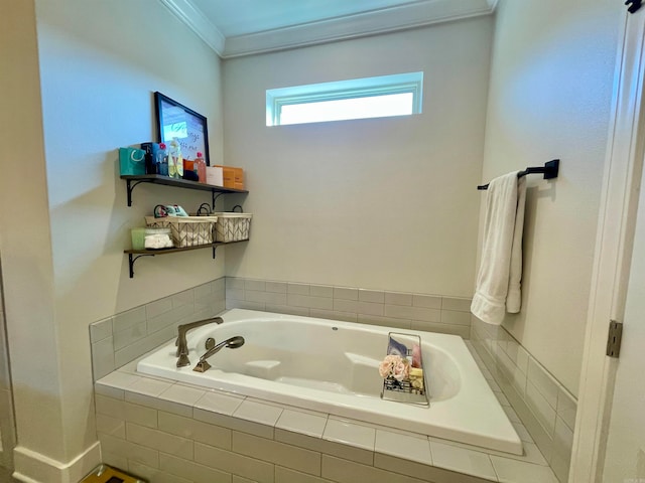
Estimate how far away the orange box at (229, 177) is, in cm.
194.4
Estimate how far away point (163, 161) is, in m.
1.362
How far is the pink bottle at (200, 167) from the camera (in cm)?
169.0
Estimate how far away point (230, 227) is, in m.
1.882
